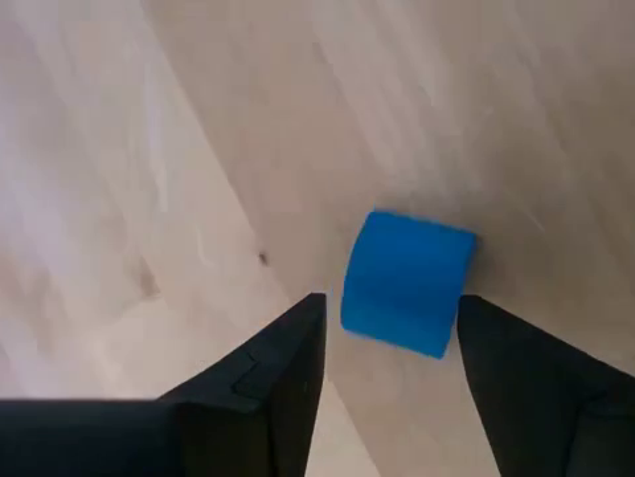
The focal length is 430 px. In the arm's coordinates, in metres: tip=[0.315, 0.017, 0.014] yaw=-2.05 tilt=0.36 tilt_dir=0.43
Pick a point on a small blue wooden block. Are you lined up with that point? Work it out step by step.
Small blue wooden block: at (409, 281)
Going straight down, the gripper lands at: (397, 317)
Offset right in the image ≈ 0.003 m
Offset up in the image ≈ 0.010 m
Image right, in the arm's axes = (cos(yaw), sin(yaw)) = (cos(-2.05), sin(-2.05)) = (-0.461, -0.887)
Image up, in the arm's axes = (-sin(yaw), cos(yaw)) = (0.887, -0.461)
Move = offset right × image right + offset up × image up = 0.003 × (-0.461, -0.887) + 0.010 × (0.887, -0.461) = (0.007, -0.007) m
New position = tip + move = (0.315, 0.017) + (0.007, -0.007) = (0.322, 0.010) m
Distance to move = √(0.007² + (-0.007)²) = 0.010 m
Lined up (within 0.02 m)? 0.010 < 0.02, so yes
